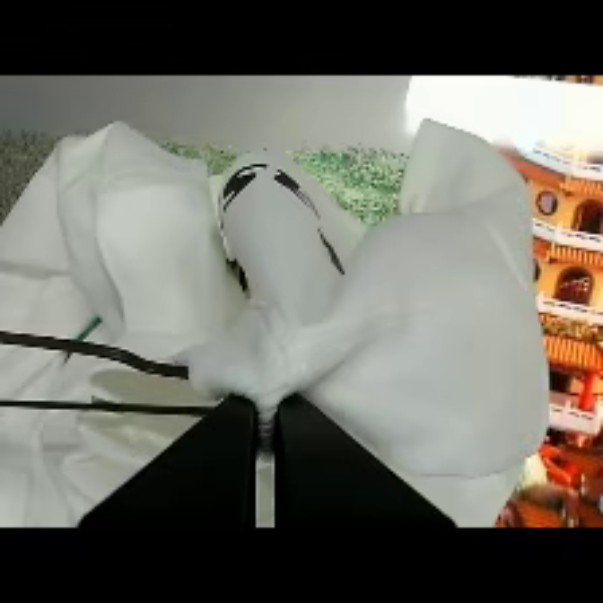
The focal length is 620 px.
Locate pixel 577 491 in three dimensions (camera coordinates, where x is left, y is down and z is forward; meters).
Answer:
(-0.223, 0.111, 0.439)

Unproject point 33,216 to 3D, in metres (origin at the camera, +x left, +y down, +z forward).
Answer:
(0.194, -0.101, 0.527)

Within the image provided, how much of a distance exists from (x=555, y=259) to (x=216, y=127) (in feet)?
0.948

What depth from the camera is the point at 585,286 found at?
446 millimetres

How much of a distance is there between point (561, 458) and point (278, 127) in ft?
1.100

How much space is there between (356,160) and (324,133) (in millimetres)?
36

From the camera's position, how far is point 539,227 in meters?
0.460

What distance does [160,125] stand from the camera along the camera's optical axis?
1.746ft

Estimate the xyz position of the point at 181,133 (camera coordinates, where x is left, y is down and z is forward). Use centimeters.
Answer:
(6.8, -17.2, 52.8)

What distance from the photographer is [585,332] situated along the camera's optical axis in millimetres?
444

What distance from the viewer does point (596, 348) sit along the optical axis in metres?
0.441

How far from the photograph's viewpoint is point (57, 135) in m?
0.552

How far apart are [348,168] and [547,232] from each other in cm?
15.8

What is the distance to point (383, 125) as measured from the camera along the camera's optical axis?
497 millimetres

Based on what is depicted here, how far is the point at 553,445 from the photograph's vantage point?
445mm

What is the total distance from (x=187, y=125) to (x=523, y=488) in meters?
0.394

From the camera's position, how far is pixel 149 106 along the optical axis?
0.538 m

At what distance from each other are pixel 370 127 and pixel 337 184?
54mm
